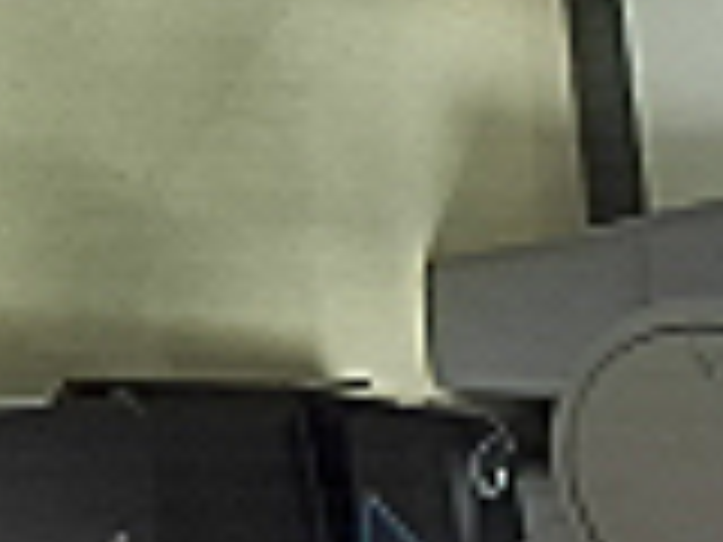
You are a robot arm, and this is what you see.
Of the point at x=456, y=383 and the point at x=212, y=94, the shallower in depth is the point at x=212, y=94.
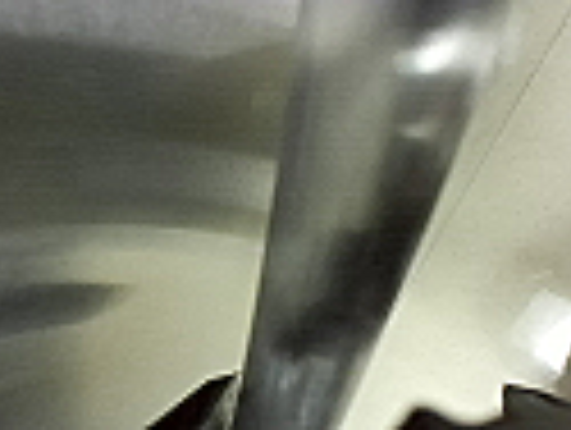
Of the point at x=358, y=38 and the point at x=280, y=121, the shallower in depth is the point at x=358, y=38.
